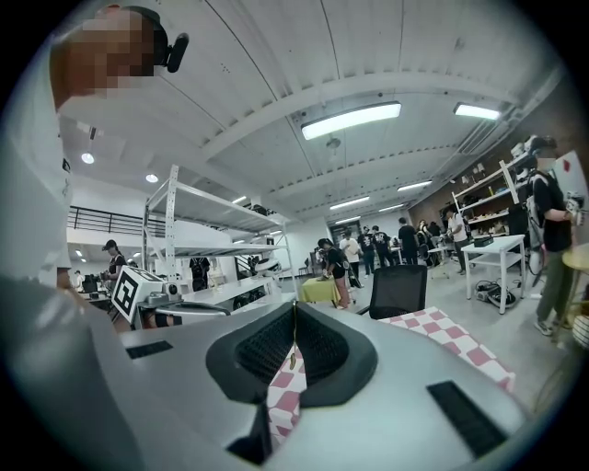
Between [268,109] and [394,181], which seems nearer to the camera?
[268,109]

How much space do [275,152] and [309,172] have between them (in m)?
1.002

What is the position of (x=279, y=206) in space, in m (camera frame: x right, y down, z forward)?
(-0.469, -0.814, 3.921)

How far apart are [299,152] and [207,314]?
2.546 m

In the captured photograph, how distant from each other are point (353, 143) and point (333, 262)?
7.321 feet

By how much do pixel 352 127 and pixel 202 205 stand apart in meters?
2.307

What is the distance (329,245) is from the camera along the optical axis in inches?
107.08

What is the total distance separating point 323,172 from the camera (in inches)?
115.99

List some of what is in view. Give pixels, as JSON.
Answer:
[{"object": "spoon", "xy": [292, 358]}]

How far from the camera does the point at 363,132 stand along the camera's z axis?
6.095 ft

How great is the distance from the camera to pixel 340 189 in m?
3.955

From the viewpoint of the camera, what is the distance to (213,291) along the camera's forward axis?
3.930 feet

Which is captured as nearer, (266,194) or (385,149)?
(385,149)

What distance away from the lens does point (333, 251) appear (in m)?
2.620

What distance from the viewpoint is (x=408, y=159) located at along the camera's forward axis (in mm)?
2477

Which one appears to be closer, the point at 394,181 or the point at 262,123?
the point at 262,123

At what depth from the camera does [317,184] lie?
10.211ft

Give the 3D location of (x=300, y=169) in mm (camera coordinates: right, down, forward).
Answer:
(100, -1346, 2710)
